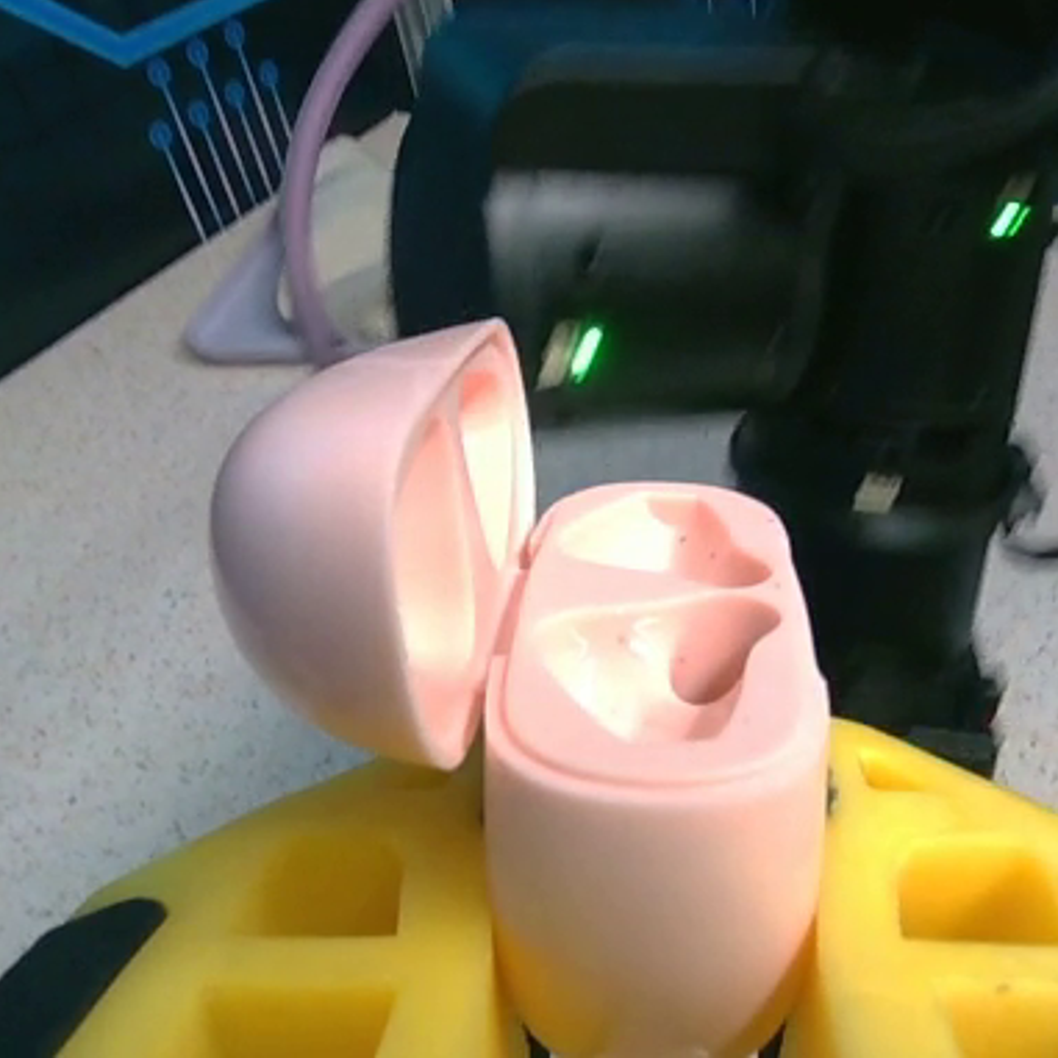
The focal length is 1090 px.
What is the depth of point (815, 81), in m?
0.165
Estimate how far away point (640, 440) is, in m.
0.574
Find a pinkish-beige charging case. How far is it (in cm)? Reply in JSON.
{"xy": [656, 784], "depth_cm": 5.4}
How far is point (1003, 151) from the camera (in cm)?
17.7
